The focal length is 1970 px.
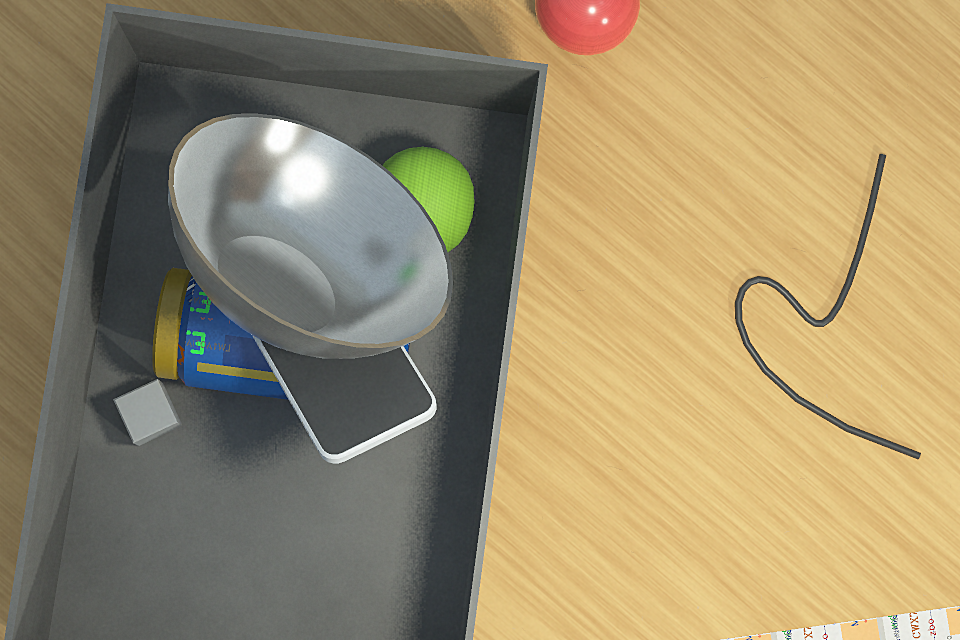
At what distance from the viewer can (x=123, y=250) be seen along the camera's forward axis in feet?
4.10

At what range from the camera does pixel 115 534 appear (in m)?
1.23

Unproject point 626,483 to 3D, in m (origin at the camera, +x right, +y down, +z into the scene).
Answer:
(0.093, 0.103, 1.247)

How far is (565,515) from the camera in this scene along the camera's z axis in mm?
1243

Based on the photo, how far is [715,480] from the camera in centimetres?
124.9

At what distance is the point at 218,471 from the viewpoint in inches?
48.64

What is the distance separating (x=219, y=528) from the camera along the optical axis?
123.1 centimetres

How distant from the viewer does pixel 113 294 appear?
124.7 centimetres

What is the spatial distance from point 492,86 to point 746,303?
0.713 ft

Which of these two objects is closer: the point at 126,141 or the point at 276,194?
the point at 276,194

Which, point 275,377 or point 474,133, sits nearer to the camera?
point 275,377

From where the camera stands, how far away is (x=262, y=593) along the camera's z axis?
122.7cm

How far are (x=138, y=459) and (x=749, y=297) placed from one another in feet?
1.31

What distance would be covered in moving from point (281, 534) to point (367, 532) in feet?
0.18

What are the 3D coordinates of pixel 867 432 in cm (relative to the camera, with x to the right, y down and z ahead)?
(24.6, 7.1, 125.3)

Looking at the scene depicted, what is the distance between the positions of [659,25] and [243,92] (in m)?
0.27
